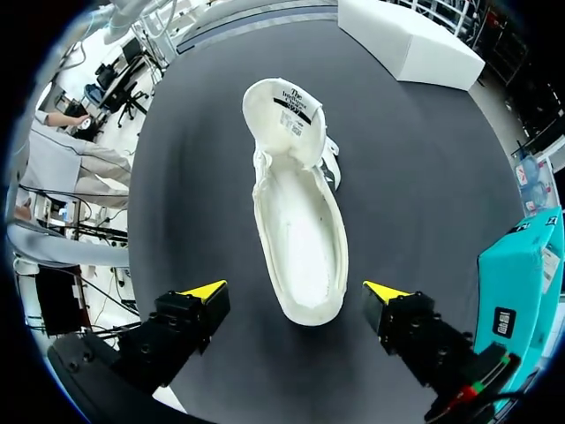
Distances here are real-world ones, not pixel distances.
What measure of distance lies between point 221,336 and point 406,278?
11.60 inches

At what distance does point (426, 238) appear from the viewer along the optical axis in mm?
227

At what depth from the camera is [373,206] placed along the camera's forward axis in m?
0.25

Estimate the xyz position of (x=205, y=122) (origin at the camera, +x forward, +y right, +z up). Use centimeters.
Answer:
(31.2, -18.6, 19.5)

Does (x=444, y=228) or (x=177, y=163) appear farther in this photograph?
(x=177, y=163)

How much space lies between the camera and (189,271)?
25.6 centimetres

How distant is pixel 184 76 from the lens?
37.9cm

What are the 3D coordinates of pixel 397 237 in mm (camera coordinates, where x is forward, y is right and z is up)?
(234, 144, -28)

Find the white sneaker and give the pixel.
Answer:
[300, 230]

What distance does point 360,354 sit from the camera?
0.678 ft

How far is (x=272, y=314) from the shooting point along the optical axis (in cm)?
23.3

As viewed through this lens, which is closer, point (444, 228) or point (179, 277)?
point (444, 228)

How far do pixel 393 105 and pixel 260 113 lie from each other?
297 mm

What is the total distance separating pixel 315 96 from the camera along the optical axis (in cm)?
29.4

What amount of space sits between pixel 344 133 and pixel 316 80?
0.500ft

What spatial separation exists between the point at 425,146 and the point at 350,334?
33.3cm

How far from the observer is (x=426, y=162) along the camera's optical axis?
24.8cm

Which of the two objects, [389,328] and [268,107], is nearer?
[389,328]
